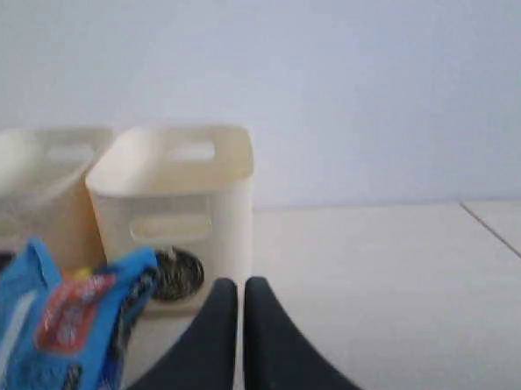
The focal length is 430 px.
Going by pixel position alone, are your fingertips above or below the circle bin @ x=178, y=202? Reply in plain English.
The fingertips appear below the circle bin @ x=178, y=202 in the photo.
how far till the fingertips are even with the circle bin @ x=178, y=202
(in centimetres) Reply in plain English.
Looking down the gripper's axis, the fingertips are behind the circle bin @ x=178, y=202 by 29.0 cm.
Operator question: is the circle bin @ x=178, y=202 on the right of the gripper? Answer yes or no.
no
